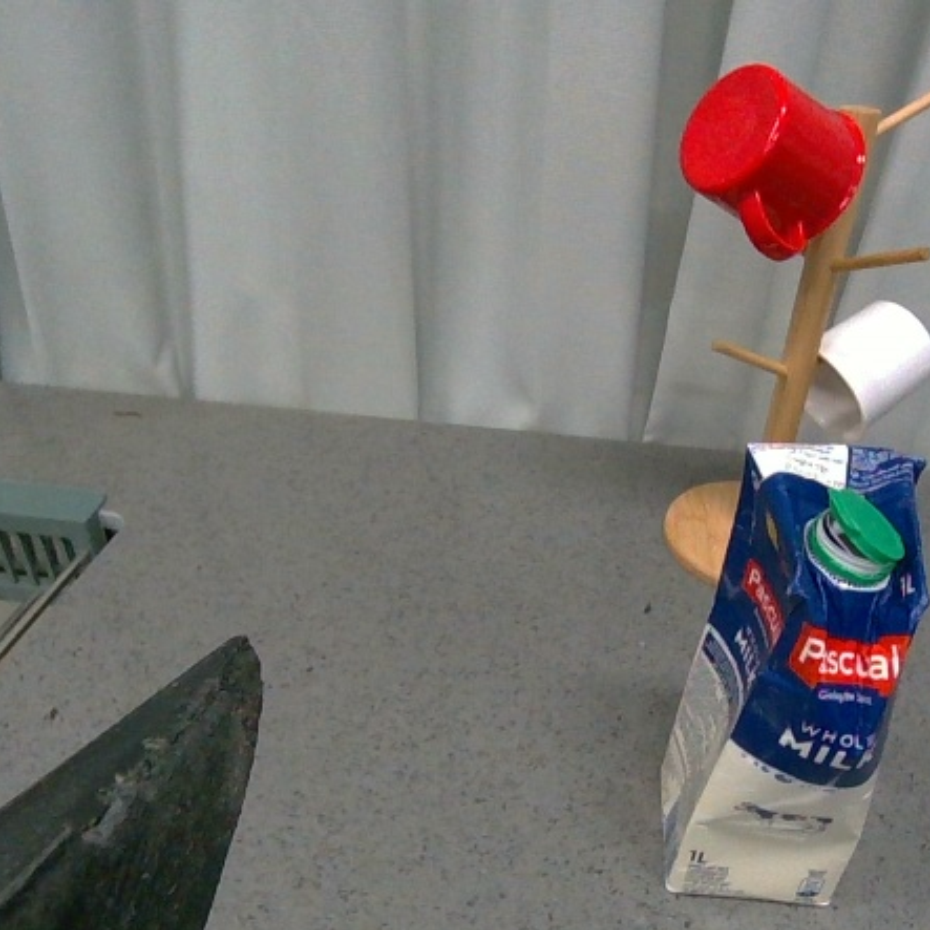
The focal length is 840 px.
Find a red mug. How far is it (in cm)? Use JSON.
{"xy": [769, 158], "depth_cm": 39.6}
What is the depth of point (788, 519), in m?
0.287
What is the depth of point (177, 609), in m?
0.513
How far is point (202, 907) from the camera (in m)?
0.088
